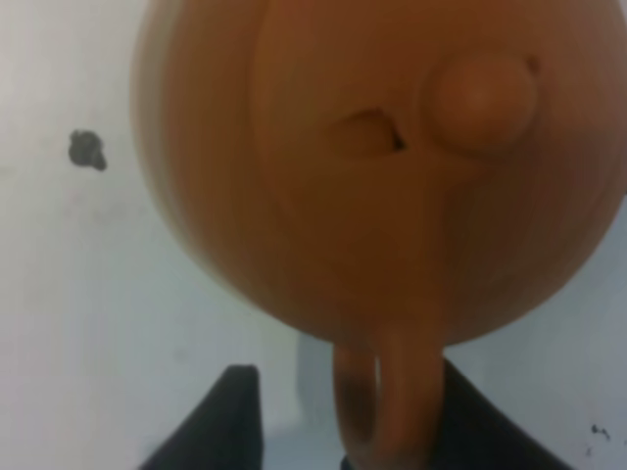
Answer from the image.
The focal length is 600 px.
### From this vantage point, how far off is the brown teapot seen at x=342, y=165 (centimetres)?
8.3cm.

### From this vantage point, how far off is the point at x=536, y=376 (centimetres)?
17.0cm.

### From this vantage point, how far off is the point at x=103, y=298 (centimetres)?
15.2cm.

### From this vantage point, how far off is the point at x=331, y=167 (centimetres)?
8.3cm.

